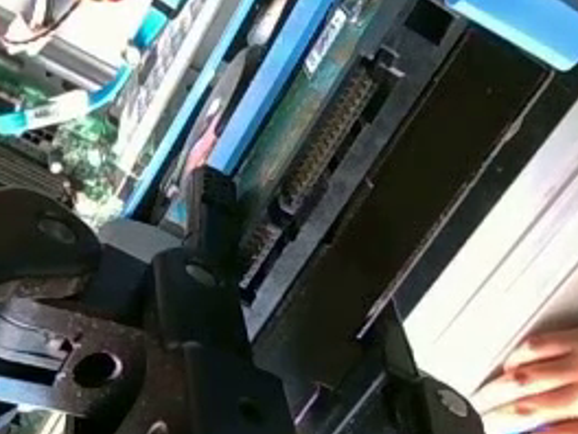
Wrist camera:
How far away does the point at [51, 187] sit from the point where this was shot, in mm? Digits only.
415
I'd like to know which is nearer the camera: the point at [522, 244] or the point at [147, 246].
point at [147, 246]
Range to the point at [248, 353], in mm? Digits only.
107
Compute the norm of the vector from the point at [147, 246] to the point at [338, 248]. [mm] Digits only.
32
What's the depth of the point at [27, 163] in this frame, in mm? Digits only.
409
